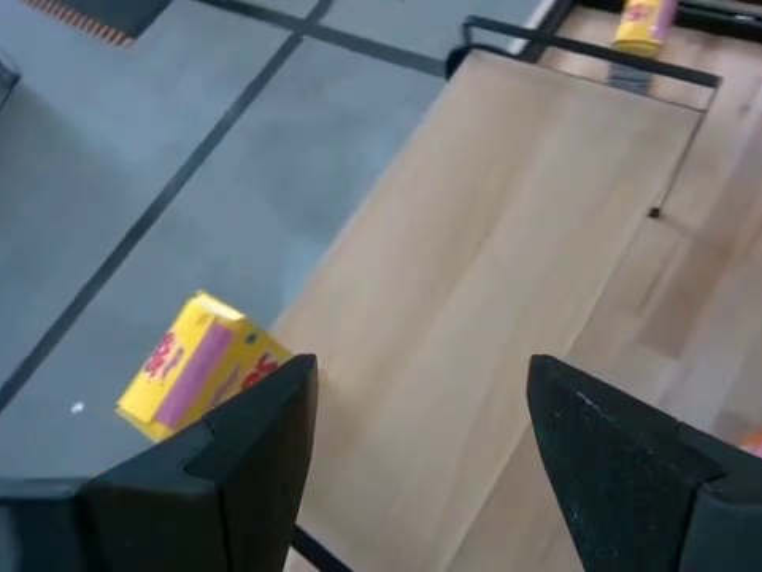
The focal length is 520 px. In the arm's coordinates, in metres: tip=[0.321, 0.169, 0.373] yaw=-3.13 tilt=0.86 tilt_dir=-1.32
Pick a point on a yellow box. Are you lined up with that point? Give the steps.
Yellow box: at (215, 355)
Spot straight below the gripper: (513, 512)
Offset right in the image ≈ -0.125 m
Offset up in the image ≈ 0.055 m
Image right, in the arm's axes = (cos(yaw), sin(yaw)) = (cos(-3.13), sin(-3.13)) = (-1.000, -0.012)
Image up, in the arm's axes = (-sin(yaw), cos(yaw)) = (0.012, -1.000)
Move = offset right × image right + offset up × image up = -0.125 × (-1.000, -0.012) + 0.055 × (0.012, -1.000) = (0.126, -0.053) m
New position = tip + move = (0.321, 0.169) + (0.126, -0.053) = (0.447, 0.116) m
Length of the move = √(0.126² + (-0.053)²) = 0.137 m
Lined up (within 0.02 m)? 0.137 ≥ 0.02, so no
